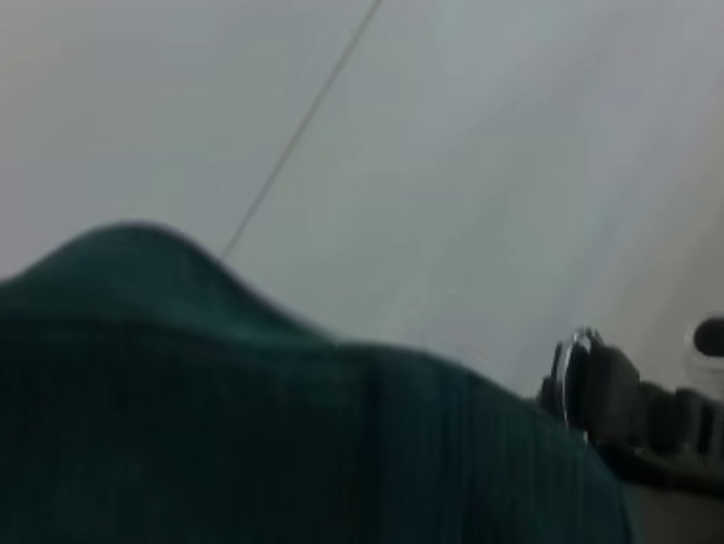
The photo places the surface at (50, 43) at a depth of 50.7 centimetres.
The surface at (385, 74) appears at a camera distance of 73.4 centimetres.
In the comparison between the surface at (440, 25) and the surface at (204, 85), the closer to the camera is the surface at (204, 85).
The surface at (139, 123) and the surface at (50, 43) are 7.7 centimetres apart.
The surface at (139, 123) appears at a camera distance of 57.4 centimetres.
